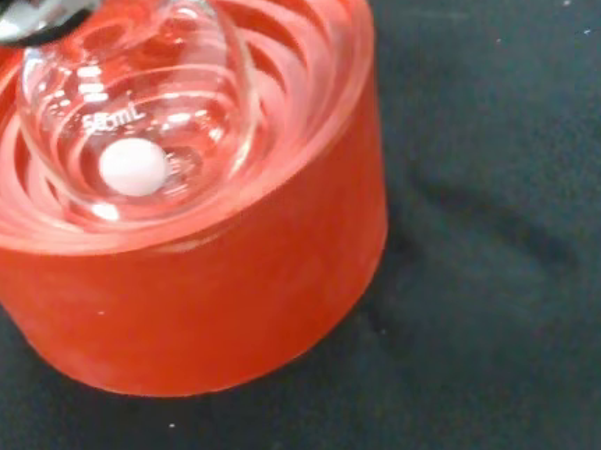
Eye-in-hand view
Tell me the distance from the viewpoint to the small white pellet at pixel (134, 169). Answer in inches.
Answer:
Maybe 6.4 inches.
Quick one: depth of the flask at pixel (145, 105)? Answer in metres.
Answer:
It's 0.160 metres away.
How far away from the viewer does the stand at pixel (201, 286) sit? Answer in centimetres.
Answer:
About 15.1 centimetres.
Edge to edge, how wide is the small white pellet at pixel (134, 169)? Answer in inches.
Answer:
I'd put it at 0.5 inches.
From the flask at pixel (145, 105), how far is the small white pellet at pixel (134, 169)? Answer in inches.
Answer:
Estimated: 0.5 inches.
